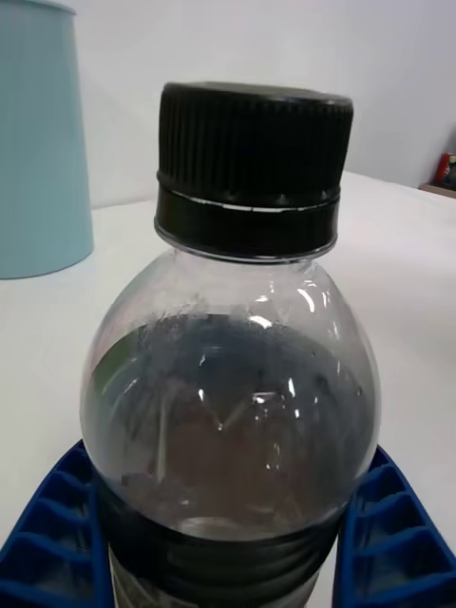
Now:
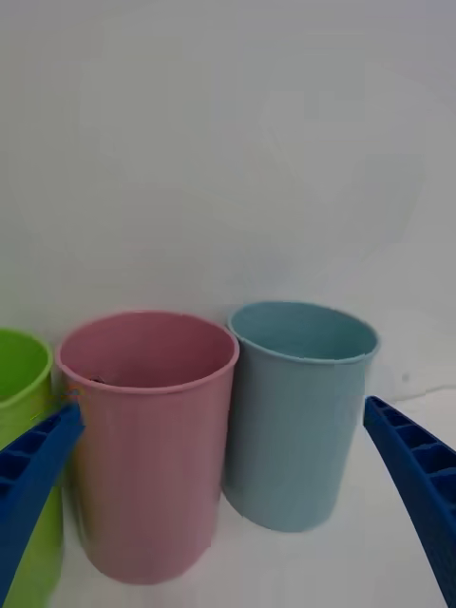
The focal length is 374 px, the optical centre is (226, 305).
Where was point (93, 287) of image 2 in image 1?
out of view
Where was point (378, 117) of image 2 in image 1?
out of view
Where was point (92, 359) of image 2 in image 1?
out of view
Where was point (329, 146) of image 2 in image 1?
out of view
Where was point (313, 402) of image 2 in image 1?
out of view
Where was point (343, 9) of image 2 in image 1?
out of view
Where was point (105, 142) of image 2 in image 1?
out of view
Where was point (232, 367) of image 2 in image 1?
out of view
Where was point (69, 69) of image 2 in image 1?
out of view
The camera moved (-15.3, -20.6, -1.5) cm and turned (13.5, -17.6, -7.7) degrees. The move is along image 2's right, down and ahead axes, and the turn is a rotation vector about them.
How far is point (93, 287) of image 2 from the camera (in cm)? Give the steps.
Same point in image 1: out of view, so can't triangulate
Estimated depth ≈ 40.5 cm
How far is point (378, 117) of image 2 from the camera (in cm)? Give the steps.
Same point in image 1: out of view, so can't triangulate
Estimated depth ≈ 45.5 cm
